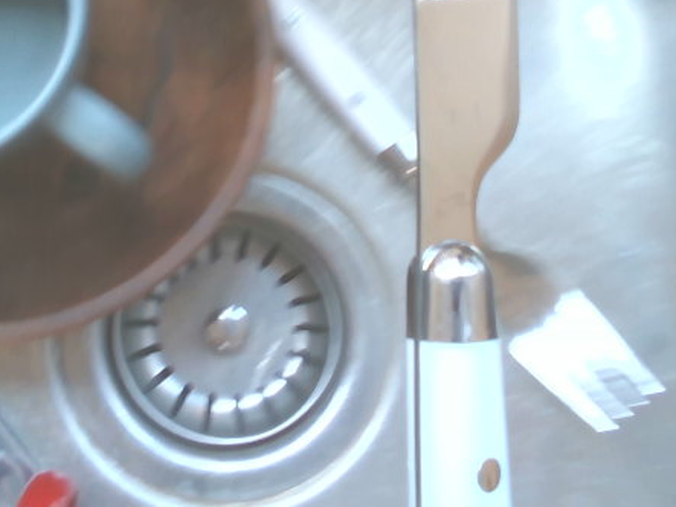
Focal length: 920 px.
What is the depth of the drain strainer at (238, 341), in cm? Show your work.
Actual span: about 7.8 cm
Edge pixels: (148, 416), (325, 271)
Span in pixels = sqrt((325 - 148)^2 + (416 - 271)^2) = 229 px
Depth = focal length * actual span / span in pixels = 920 * 7.8 / 229 = 31.3 cm
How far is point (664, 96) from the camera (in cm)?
32.8
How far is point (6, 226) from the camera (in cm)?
30.7
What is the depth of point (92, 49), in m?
0.322
